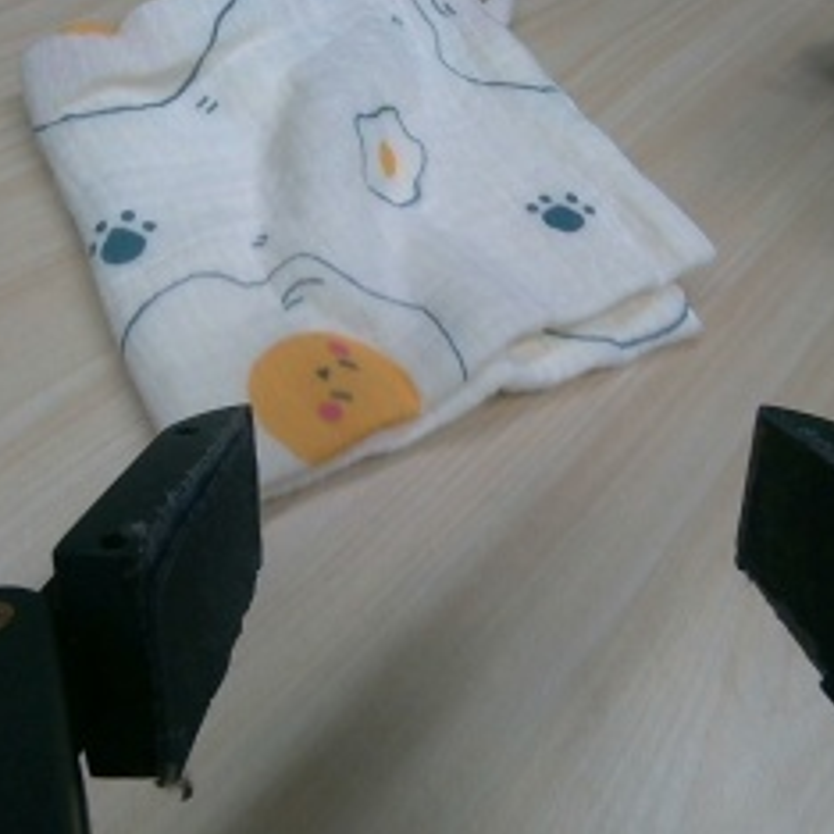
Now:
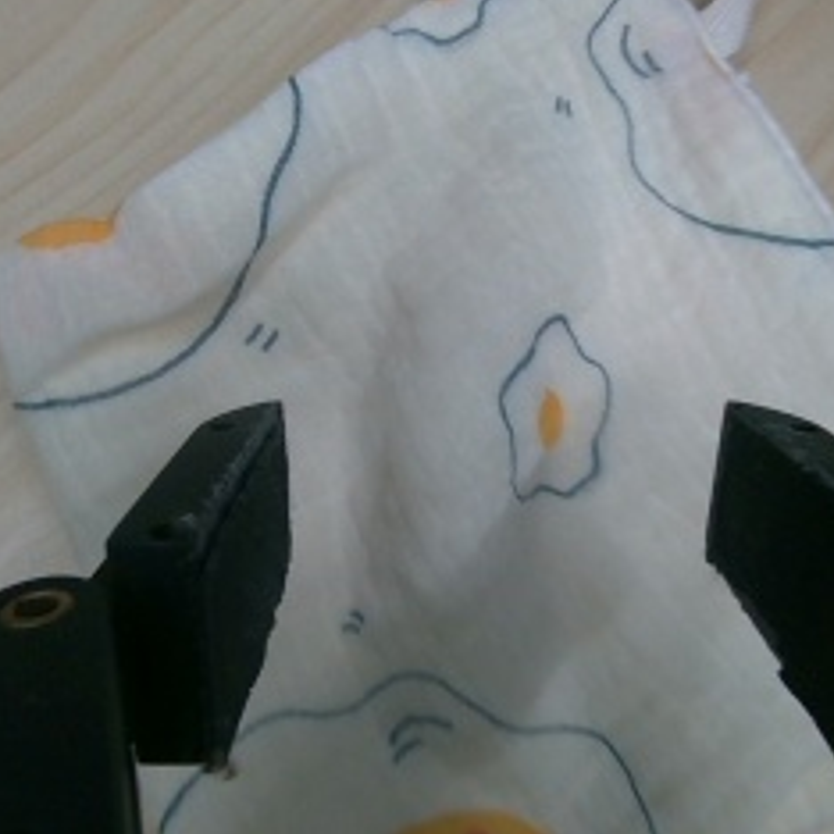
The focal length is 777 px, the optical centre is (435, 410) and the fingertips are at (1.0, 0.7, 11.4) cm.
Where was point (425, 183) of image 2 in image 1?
[313, 39]
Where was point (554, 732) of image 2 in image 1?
[393, 301]
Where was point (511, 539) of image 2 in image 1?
[368, 221]
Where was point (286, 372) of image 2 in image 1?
[220, 124]
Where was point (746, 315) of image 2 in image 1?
[506, 122]
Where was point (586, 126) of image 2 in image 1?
[410, 31]
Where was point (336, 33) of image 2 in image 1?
out of view
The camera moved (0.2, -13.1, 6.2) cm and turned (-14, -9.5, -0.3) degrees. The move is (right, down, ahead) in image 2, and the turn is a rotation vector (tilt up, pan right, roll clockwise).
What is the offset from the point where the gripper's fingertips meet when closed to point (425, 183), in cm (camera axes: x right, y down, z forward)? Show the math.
Same point in image 1: (313, 39)
Lens distortion: small
Without the rotation = (313, 39) rotated by (14, 9.5, 0.3) degrees = (437, -224)
Shift in y = -224 − 183 = -407 px
Pixels from centre = -224 − 410 = -634 px
Depth = (focal length × move down − pixels from centre × move ahead) ÷ shift = (777 × (-13.1) − (-634) × 6.2) ÷ (-407) = (-10178.7 − (-3930.8)) ÷ (-407) = -6247.9 ÷ (-407) = 15.4 cm
Right of the camera = (x − centre x) × depth ÷ focal length = (425 − 435) × 15.4 ÷ 777 = -0.2 cm
Down from the camera = (y − centre y) × depth ÷ focal length = (183 − 410) × 15.4 ÷ 777 = -4.5 cm
From the fingertips = (right, down, depth) − fingertips = (-0.2, -4.5, 15.4) − (1.0, 0.7, 11.4) = (-1.2, -5.2, 4.0) cm
If I closed now, would that point be between the fingertips? no
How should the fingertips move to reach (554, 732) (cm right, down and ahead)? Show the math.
Same point in image 1: (393, 301)
Lens distortion: small
Without the rotation = (393, 301) rotated by (14, 9.5, 0.3) degrees = (526, 95)
Shift in y = 95 − 732 = -637 px
Pixels from centre = 95 − 410 = -315 px
Depth = (focal length × move down − pixels from centre × move ahead) ÷ shift = (777 × (-13.1) − (-315) × 6.2) ÷ (-637) = (-10178.7 − (-1953)) ÷ (-637) = -8225.7 ÷ (-637) = 12.9 cm
Right of the camera = (x − centre x) × depth ÷ focal length = (554 − 435) × 12.9 ÷ 777 = 2.0 cm
Down from the camera = (y − centre y) × depth ÷ focal length = (732 − 410) × 12.9 ÷ 777 = 5.3 cm
From the fingertips = (right, down, depth) − fingertips = (2.0, 5.3, 12.9) − (1.0, 0.7, 11.4) = (1.0, 4.6, 1.5) cm
If I closed now, would that point be between the fingertips? no
